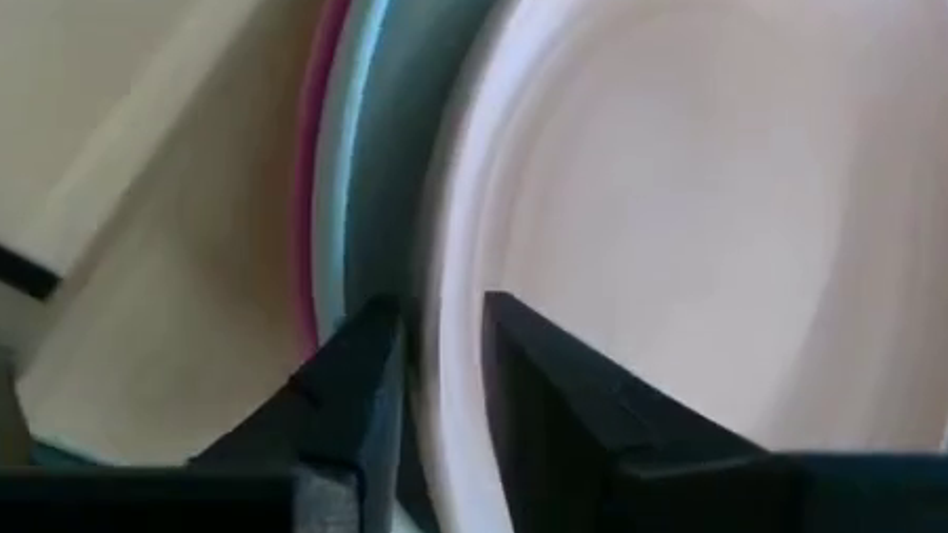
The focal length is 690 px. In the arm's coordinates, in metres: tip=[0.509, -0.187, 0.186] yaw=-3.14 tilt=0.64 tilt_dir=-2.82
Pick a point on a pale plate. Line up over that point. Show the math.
Pale plate: at (706, 159)
Where the gripper would land: (444, 321)
Offset right in the picture ≈ 0.087 m
Offset up in the picture ≈ 0.020 m
Picture right, in the arm's axes = (cos(yaw), sin(yaw)) = (cos(-3.14), sin(-3.14)) = (-1.000, -0.002)
Picture up, in the arm's axes = (-sin(yaw), cos(yaw)) = (0.002, -1.000)
Move = offset right × picture right + offset up × picture up = 0.087 × (-1.000, -0.002) + 0.020 × (0.002, -1.000) = (-0.087, -0.020) m
New position = tip + move = (0.509, -0.187) + (-0.087, -0.020) = (0.422, -0.207) m
Length of the move = √((-0.087)² + (-0.020)²) = 0.089 m
Lined up to begin with (within 0.02 m)? 0.089 ≥ 0.02, so no
